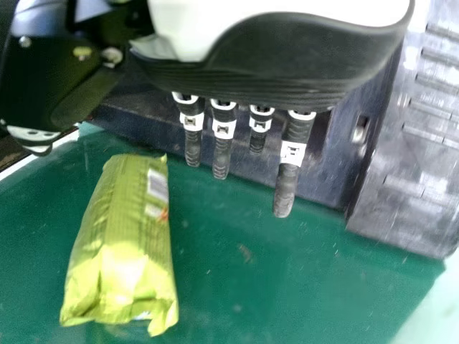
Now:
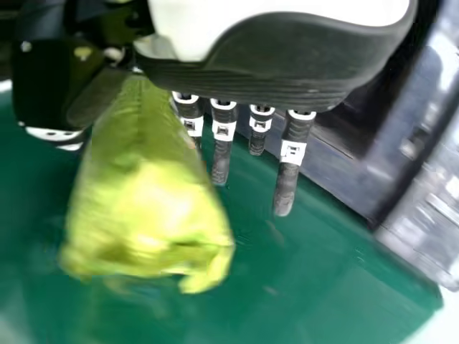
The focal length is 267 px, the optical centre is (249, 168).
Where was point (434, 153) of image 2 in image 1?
[378, 139]
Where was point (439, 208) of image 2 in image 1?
[399, 186]
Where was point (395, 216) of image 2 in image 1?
[361, 203]
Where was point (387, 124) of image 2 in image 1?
[331, 123]
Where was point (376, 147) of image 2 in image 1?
[327, 146]
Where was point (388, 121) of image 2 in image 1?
[331, 120]
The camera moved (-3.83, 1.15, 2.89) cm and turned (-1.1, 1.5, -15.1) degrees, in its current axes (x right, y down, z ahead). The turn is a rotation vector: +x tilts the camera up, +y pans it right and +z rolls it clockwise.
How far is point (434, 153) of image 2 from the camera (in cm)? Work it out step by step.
Same point in image 1: (378, 139)
Lens distortion: too large to triangulate
Depth by eye ≈ 17.5 cm
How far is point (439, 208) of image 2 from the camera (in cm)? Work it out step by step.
Same point in image 1: (399, 186)
Lens distortion: too large to triangulate
Depth by eye ≈ 18.3 cm
